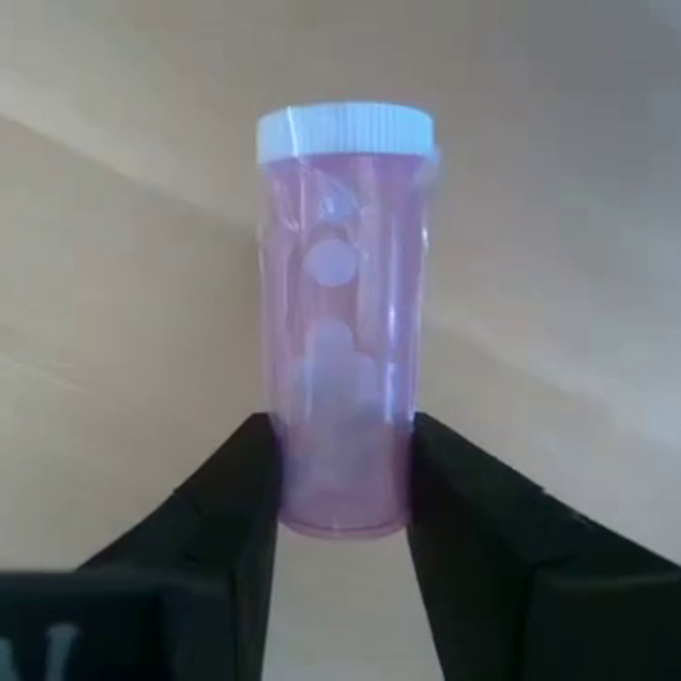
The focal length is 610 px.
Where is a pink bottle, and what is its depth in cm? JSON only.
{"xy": [347, 152], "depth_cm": 8.5}
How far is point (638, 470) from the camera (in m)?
0.144
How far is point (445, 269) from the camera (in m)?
0.142
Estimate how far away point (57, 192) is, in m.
0.137
